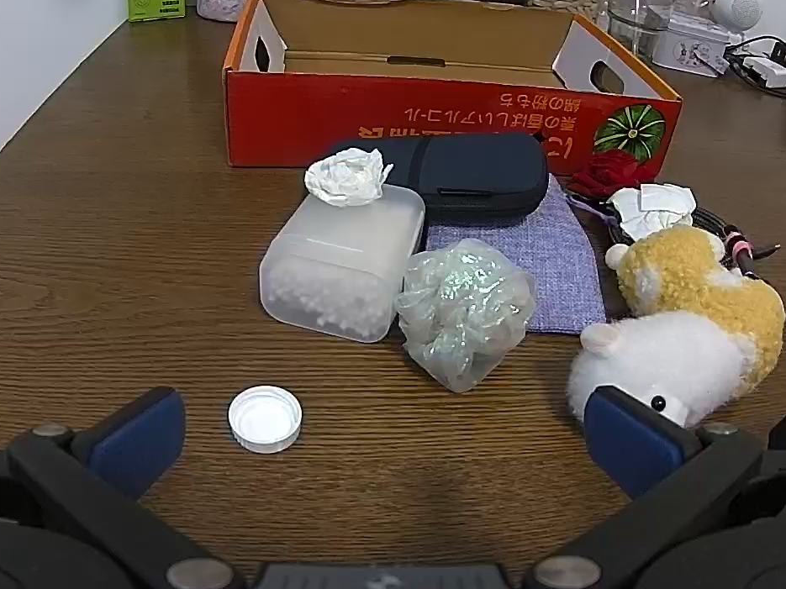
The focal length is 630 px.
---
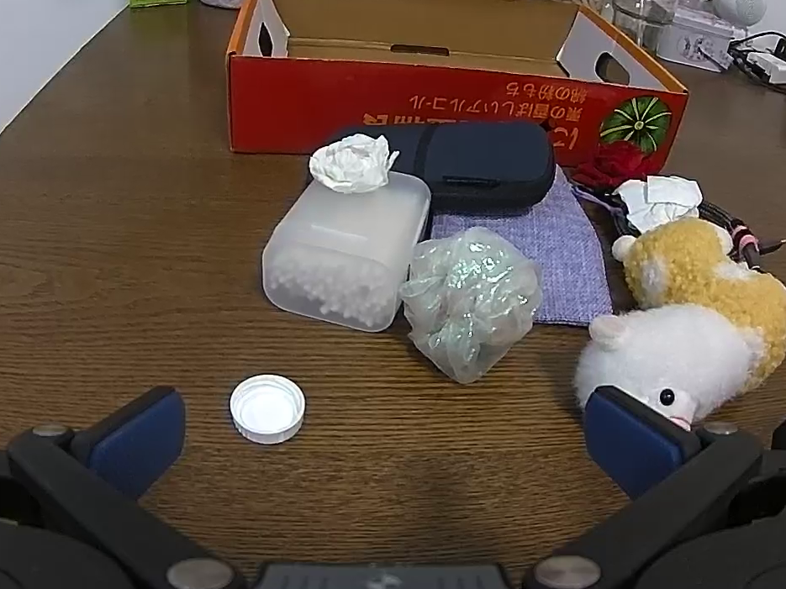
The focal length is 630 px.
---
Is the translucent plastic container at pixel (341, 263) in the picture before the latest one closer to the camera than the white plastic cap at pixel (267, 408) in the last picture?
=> no
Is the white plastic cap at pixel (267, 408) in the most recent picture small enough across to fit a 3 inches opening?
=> yes
